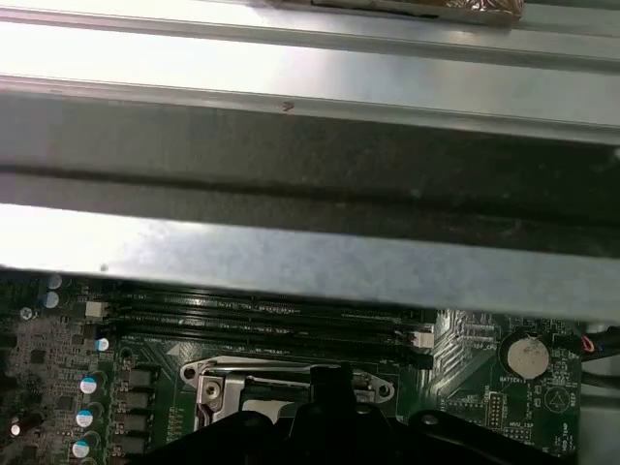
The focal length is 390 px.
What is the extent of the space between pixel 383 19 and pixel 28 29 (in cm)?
20.5

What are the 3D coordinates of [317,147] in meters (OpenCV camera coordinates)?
(0.001, -0.009, 0.039)

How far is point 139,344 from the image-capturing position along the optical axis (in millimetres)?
185

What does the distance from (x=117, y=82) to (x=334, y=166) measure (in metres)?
0.227

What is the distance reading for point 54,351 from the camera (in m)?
0.185

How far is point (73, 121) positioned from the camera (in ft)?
0.129

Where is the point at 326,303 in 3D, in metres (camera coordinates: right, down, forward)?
(0.009, 0.032, 0.185)

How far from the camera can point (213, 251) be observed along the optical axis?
0.130 ft

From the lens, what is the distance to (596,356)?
197 mm

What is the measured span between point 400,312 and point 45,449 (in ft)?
0.597

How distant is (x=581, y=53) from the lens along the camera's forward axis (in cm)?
22.0

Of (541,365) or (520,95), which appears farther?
(520,95)

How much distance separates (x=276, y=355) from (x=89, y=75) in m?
0.189

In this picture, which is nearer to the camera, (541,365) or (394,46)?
(541,365)

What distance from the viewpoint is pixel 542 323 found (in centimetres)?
18.7

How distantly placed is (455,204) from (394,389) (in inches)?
6.56

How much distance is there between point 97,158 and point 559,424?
0.227 meters

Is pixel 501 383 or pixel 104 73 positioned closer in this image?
pixel 501 383

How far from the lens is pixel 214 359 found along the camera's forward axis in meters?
0.185

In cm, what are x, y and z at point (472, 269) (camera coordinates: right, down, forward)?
(1.7, 0.3, 4.0)

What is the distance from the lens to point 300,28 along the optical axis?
0.221m
